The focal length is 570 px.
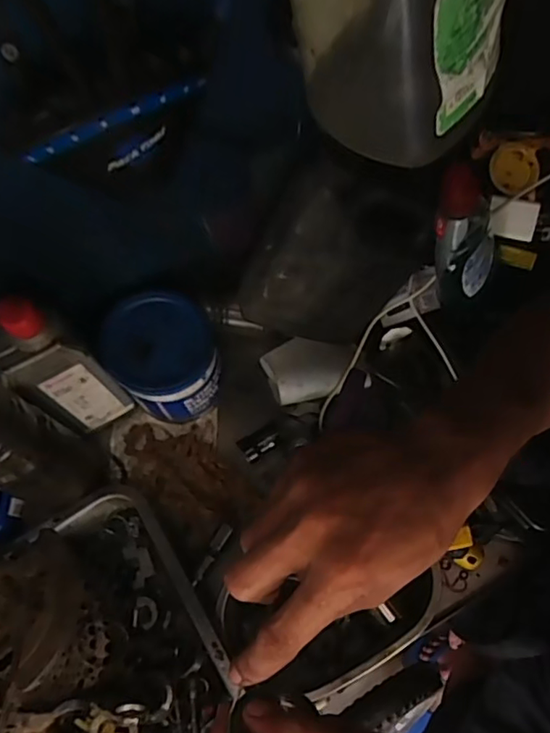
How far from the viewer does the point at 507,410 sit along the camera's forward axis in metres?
0.31

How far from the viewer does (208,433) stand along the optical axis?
649mm

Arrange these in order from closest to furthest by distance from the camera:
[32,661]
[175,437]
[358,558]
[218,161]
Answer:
[358,558]
[32,661]
[218,161]
[175,437]

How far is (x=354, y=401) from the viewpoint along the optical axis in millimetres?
629

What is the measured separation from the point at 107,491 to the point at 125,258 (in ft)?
0.72

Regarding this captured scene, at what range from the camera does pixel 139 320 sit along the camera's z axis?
602 millimetres

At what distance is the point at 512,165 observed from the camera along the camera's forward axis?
24.18 inches

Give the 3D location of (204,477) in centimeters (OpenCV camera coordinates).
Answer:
(-7.1, 12.3, 61.2)

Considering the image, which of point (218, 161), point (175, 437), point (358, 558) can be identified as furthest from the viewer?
point (175, 437)

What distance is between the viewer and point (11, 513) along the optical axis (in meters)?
0.59

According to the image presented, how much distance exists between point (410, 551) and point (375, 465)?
4.7 centimetres

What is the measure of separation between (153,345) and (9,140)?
0.690 ft

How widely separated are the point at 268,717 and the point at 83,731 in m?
0.32

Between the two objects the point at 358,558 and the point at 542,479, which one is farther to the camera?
the point at 542,479

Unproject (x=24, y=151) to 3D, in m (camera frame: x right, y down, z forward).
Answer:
(-0.150, -0.123, 0.439)

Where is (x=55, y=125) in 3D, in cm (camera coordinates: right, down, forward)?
(-12.6, -13.5, 42.6)

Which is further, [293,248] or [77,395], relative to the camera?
[77,395]

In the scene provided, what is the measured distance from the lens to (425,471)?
0.28 meters

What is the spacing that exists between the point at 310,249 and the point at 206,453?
0.24 metres

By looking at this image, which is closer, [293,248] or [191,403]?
[293,248]

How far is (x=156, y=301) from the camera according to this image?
60.9 cm

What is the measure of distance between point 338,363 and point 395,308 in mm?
84

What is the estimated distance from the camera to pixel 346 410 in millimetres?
631
